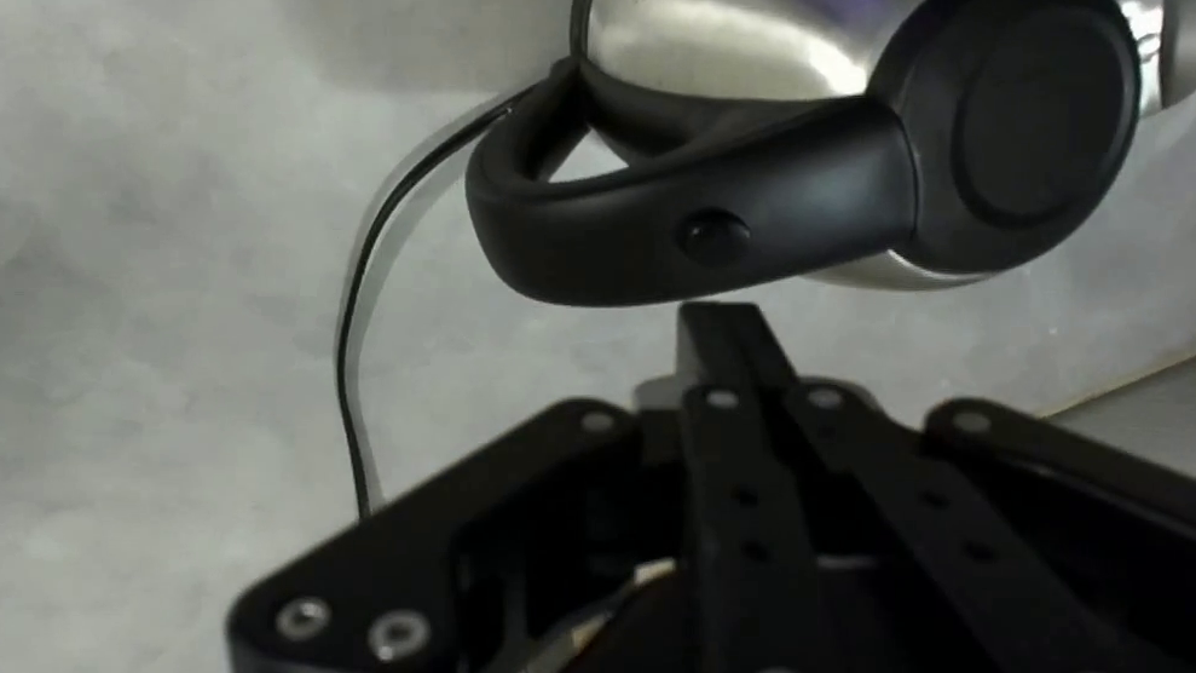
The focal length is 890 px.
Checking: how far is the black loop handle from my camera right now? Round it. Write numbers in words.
twenty-two centimetres
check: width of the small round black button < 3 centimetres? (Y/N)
Y
